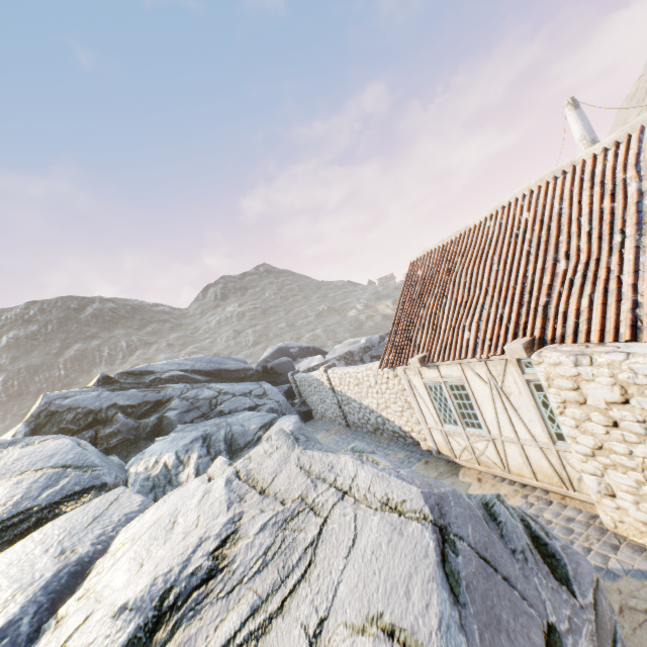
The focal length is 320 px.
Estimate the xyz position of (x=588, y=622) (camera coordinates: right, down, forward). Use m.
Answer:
(1.90, 2.14, 2.31)

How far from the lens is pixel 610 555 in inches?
189

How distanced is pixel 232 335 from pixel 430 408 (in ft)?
241

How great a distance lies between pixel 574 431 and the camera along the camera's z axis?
16.8 feet

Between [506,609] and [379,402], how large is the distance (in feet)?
33.4

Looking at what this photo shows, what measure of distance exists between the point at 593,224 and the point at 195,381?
19452 mm

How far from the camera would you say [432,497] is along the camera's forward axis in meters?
2.92

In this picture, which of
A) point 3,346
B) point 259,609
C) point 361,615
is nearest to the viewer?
point 361,615

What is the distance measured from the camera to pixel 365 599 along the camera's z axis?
2.39 m

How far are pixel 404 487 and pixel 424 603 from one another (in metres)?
0.97

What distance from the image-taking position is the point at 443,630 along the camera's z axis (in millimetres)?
1973

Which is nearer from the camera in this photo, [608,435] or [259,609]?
[259,609]

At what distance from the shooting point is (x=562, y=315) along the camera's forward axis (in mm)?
5449

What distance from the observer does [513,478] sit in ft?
23.7

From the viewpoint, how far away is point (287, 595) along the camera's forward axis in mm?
2691

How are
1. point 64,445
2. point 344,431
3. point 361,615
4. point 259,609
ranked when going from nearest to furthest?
1. point 361,615
2. point 259,609
3. point 64,445
4. point 344,431

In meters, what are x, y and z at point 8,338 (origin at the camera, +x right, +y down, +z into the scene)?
(-73.68, 3.43, 75.69)

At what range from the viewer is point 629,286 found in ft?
15.4

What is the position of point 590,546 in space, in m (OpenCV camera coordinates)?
(4.17, 3.48, 5.05)

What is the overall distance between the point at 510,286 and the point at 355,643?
6.71m

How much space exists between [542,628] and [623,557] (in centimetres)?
405

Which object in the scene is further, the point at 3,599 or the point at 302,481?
the point at 3,599

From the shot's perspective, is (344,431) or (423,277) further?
(344,431)
